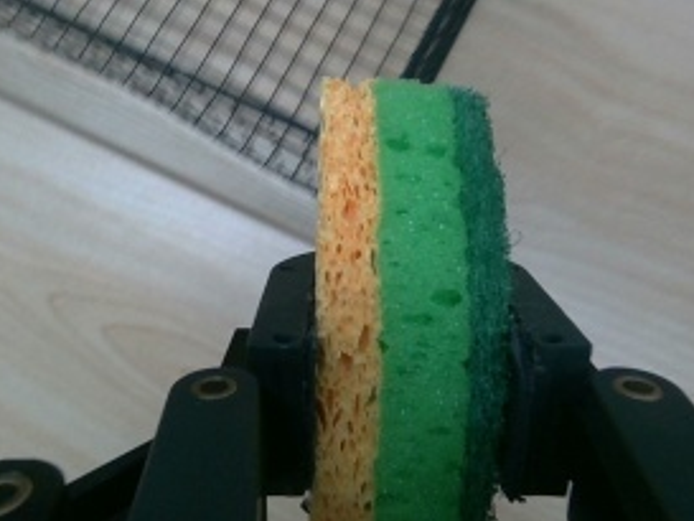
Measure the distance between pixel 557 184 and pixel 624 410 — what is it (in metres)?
0.19

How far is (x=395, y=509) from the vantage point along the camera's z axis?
0.238 feet

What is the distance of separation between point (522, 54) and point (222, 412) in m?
0.24

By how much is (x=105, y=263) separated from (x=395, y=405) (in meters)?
0.20

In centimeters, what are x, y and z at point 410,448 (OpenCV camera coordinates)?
(0.8, 2.5, 7.2)

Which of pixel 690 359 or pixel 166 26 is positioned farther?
pixel 166 26

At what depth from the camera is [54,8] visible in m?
0.26

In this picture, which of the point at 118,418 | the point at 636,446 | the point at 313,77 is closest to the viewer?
the point at 636,446

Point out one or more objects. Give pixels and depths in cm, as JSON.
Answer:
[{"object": "yellow-and-green sponge", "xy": [413, 326], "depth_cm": 7.4}]

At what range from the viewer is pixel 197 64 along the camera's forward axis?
253 mm

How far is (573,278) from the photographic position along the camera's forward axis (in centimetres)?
23.1

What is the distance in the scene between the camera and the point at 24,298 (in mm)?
234

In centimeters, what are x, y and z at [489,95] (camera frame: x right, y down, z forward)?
(6.4, -7.5, 24.9)

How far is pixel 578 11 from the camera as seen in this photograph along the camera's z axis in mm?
257

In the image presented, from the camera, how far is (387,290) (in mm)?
75

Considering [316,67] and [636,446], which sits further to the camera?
[316,67]

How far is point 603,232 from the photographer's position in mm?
235

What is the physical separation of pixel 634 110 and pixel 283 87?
15.8 cm
